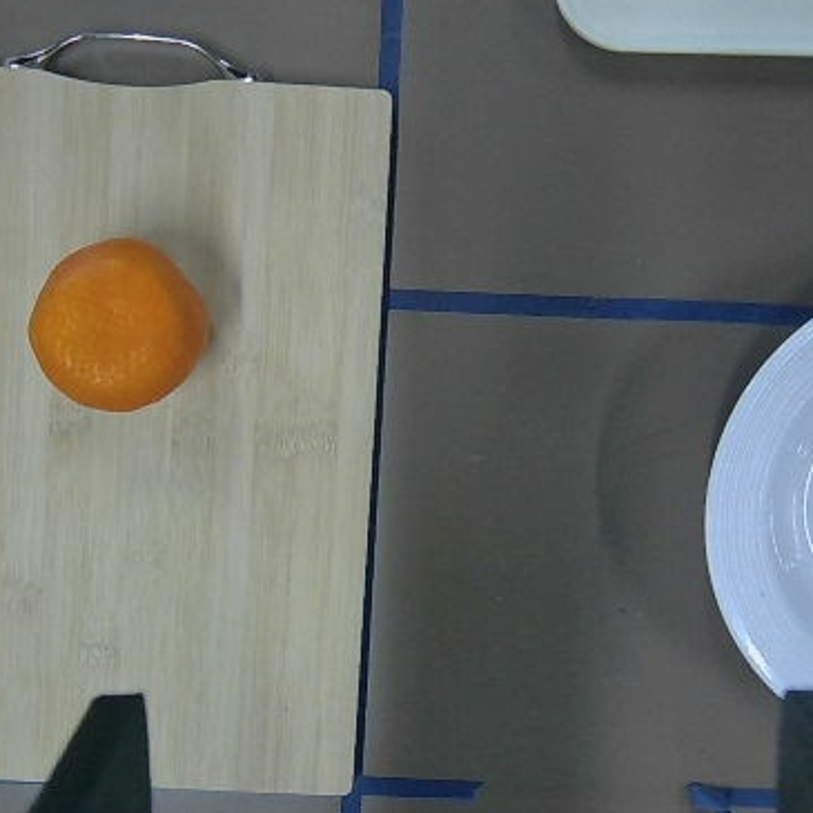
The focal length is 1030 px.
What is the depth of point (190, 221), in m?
0.48
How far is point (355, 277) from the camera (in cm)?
47.9
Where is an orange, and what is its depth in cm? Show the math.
Location: (116, 326)
Opposite edges: (56, 266), (178, 387)
Size in pixels = √((178 - 56)² + (387 - 266)²) = 172 px
Actual size ≈ 7.0 cm
Distance = focal length · actual size / size in pixels = 1030 · 7.0 / 172 = 41.9 cm
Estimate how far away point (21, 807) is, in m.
0.51
